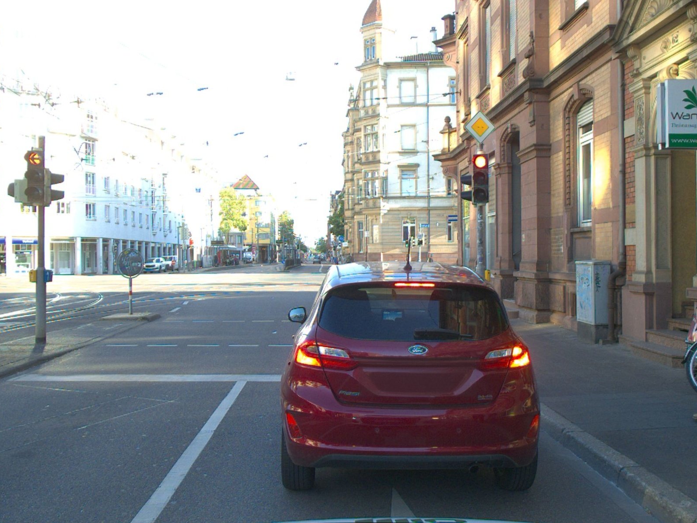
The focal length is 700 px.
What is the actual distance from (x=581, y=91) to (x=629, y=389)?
6.91 meters

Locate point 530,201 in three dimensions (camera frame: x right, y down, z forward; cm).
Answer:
(392, -123, 1498)

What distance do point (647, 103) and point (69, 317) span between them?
45.1 ft

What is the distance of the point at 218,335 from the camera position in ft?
44.8

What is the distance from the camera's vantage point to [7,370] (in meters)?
9.08

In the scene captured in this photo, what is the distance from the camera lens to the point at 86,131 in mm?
66872

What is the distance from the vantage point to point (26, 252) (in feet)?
218

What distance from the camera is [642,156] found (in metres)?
10.1

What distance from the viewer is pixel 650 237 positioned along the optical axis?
32.9ft

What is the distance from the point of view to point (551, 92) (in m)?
14.4

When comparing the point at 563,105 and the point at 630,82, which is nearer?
the point at 630,82

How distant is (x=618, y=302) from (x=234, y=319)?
9171 mm

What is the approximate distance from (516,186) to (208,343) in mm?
8795

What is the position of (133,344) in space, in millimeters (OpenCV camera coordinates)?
(-3709, 1372, 12314)

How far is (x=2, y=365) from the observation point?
9.36 meters

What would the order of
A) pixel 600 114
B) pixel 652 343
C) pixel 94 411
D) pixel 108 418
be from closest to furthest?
pixel 108 418 < pixel 94 411 < pixel 652 343 < pixel 600 114

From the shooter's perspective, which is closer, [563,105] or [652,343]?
[652,343]

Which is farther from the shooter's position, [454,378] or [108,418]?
[108,418]

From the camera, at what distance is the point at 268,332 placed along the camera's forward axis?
14328 mm

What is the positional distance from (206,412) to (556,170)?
31.5ft

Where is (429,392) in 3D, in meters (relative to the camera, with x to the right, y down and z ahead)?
(0.48, 0.74, 4.14)

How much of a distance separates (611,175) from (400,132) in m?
52.1

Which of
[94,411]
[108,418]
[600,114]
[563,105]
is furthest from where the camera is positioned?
[563,105]
